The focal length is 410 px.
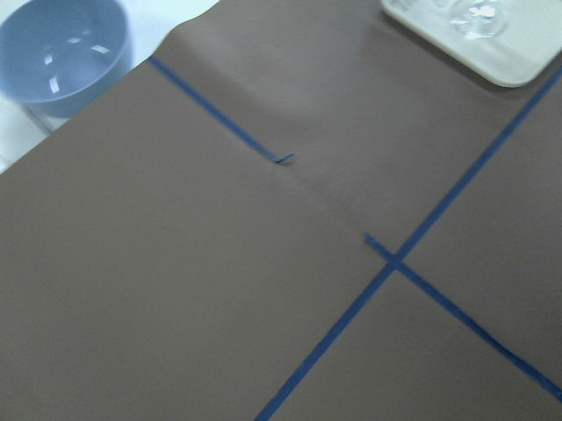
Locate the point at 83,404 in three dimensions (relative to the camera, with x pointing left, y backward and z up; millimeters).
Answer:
(180, -372, -176)

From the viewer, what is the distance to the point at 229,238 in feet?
1.387

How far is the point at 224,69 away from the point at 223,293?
27.5 centimetres

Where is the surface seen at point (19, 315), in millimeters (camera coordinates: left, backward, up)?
(260, -405, -102)

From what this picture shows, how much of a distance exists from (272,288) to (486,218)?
229mm

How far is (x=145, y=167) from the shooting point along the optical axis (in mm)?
459

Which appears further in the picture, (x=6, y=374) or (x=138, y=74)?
(x=138, y=74)

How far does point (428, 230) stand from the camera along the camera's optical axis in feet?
1.363

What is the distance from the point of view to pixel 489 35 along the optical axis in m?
0.501

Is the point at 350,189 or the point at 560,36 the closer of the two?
the point at 350,189

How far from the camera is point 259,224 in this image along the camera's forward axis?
0.427 meters

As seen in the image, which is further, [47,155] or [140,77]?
[140,77]

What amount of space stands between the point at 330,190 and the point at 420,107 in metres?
0.148

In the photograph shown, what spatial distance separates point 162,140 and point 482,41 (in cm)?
40.5

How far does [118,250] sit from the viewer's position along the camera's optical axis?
0.424m

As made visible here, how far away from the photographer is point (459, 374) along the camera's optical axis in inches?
14.34

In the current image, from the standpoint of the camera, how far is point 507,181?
43.1 cm

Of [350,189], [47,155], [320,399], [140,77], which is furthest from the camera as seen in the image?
[140,77]

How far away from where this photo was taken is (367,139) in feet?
1.501

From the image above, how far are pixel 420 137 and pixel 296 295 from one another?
223mm

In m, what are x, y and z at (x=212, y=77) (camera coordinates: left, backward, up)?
(0.085, -0.499, 0.166)

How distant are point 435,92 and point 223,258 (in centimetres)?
30.9

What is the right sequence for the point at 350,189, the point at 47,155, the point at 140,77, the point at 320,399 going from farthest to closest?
the point at 140,77
the point at 47,155
the point at 350,189
the point at 320,399
